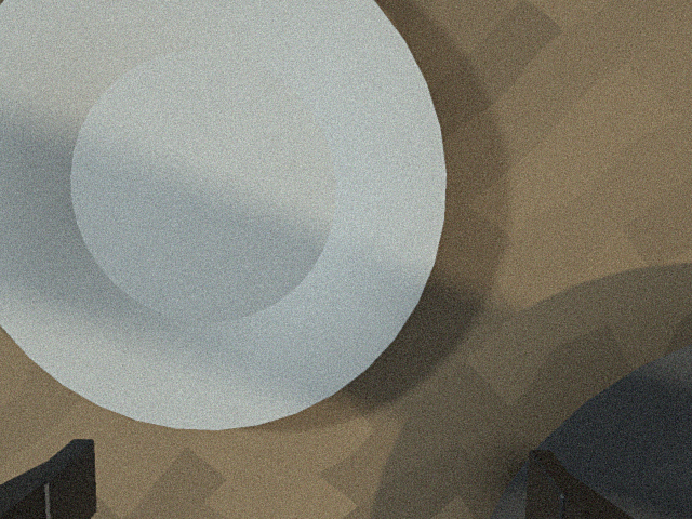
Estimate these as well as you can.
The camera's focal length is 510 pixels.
(1) What is the depth value of the plate at (212, 200)? Tell me briefly.
Solution: Maybe 19.1 cm.
(2) Depth of the surface at (144, 390) from the viewer? Tell me briefly.
Solution: 19.3 cm from the camera.
(3) What's the camera's distance to the surface at (288, 129)? Tell me briefly.
Solution: Its depth is about 18.6 cm.
(4) Estimate how far from the lens the surface at (539, 188) is. Tell me briefly.
Solution: That's 18.9 cm.
